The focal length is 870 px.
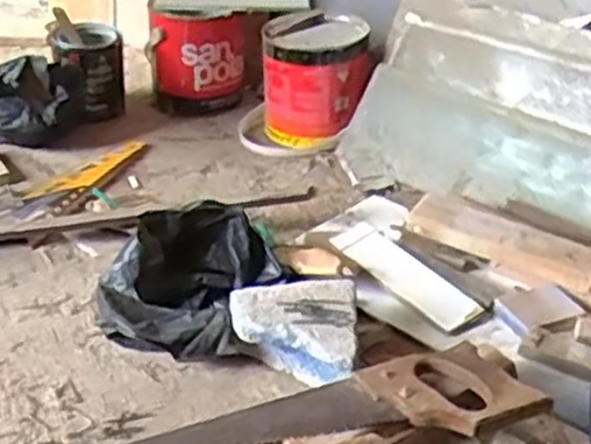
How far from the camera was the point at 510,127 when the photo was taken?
1.125 metres

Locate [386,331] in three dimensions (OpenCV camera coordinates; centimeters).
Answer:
(9.6, 11.6, 92.7)

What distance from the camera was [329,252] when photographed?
0.964 meters

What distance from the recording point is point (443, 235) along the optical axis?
1022mm

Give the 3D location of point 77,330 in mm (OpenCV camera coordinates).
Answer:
(-230, 114, 899)

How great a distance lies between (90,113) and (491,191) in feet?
1.981

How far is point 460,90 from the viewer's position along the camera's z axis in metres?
1.207

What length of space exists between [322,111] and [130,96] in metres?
0.340

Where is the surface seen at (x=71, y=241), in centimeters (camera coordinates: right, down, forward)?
(-26.6, 2.3, 101.5)

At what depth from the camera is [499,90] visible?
1160 mm

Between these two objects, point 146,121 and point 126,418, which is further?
point 146,121

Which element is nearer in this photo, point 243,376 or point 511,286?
point 243,376

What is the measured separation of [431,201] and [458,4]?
1.154ft

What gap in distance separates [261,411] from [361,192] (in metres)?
0.494

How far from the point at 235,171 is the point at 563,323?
1.622 ft

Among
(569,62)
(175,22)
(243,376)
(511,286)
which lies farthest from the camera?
(175,22)

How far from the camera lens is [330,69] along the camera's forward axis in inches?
48.16

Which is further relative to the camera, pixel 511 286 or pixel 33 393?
pixel 511 286

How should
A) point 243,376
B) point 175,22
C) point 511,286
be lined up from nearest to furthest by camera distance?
point 243,376, point 511,286, point 175,22

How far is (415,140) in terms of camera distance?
1198 mm

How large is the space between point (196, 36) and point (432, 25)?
1.178 ft

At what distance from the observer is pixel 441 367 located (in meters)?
0.781

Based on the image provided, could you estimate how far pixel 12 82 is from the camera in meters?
1.212
